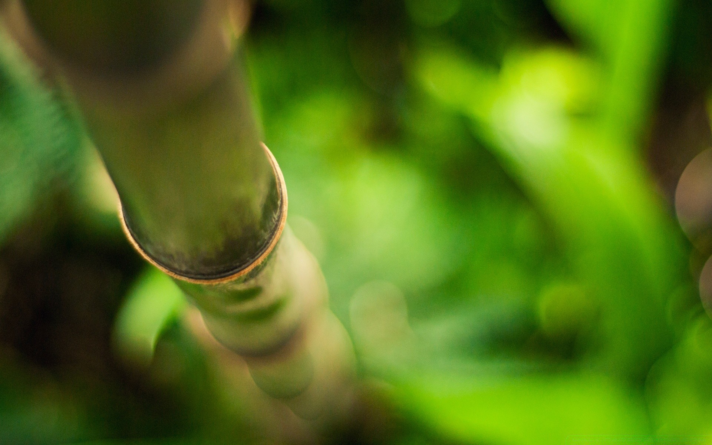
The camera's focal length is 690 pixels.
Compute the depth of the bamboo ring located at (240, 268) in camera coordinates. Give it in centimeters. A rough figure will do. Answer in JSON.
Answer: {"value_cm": 15}
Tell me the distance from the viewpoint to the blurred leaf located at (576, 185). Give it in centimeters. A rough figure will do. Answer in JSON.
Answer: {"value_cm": 27}
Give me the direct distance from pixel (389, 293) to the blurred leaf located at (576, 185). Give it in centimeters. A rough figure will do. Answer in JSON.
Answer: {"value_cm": 12}
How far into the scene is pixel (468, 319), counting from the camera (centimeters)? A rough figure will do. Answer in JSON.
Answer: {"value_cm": 34}
